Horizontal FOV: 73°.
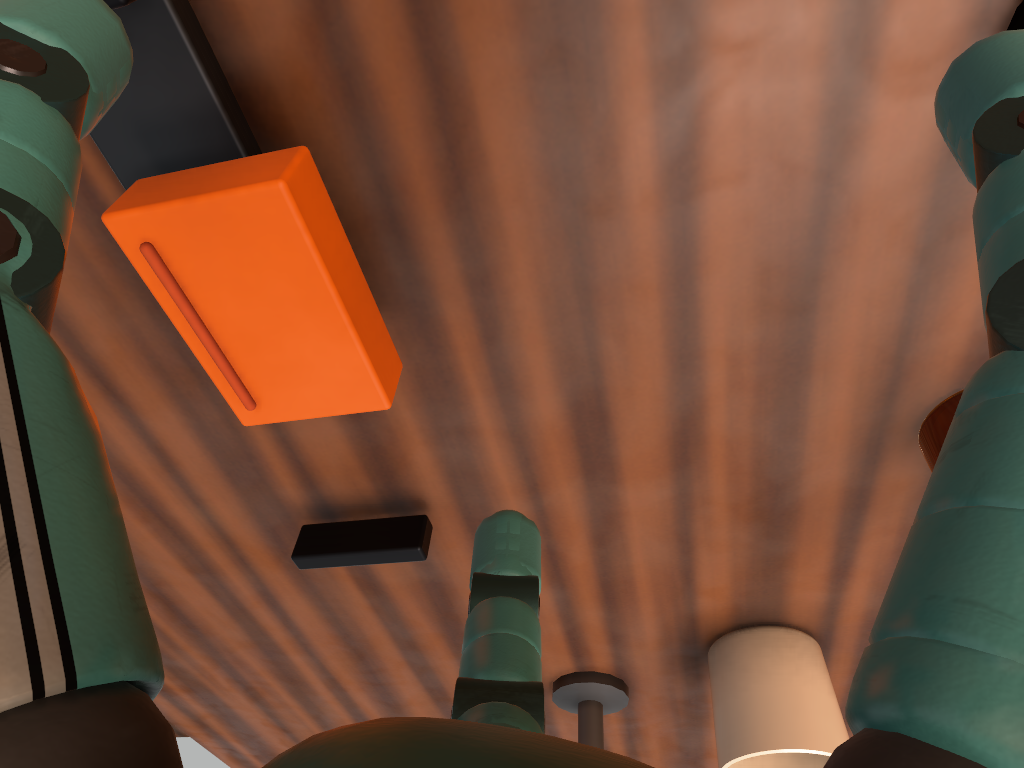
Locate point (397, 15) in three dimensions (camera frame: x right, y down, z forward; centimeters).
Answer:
(-3.4, -11.1, 20.8)

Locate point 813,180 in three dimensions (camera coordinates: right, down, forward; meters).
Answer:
(0.102, -0.069, 0.233)

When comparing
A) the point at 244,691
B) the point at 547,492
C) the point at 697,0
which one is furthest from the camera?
the point at 244,691

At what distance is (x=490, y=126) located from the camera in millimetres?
229

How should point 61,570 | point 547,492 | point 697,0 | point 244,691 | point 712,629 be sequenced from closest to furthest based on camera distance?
point 61,570 < point 697,0 < point 547,492 < point 712,629 < point 244,691

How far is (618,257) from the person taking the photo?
259 millimetres

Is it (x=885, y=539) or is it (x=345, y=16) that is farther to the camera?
(x=885, y=539)

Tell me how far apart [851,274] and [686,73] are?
0.101 metres

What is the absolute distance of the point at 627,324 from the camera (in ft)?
0.917

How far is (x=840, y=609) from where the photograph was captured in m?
0.411

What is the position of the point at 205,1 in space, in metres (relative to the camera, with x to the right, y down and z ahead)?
(-0.093, -0.116, 0.209)

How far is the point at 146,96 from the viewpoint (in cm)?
21.8

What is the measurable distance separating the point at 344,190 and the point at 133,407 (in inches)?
6.72

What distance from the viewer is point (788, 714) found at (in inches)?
15.06

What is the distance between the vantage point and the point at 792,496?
344mm

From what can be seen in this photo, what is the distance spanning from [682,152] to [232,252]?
14.7 cm

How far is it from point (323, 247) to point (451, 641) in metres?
0.341

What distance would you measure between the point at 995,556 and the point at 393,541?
0.317 m

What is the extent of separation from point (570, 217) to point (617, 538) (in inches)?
7.78

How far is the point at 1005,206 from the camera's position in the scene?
3.26 inches

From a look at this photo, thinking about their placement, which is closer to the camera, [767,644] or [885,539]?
[885,539]

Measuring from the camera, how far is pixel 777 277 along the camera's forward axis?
260 mm

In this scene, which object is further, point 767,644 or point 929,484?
point 767,644
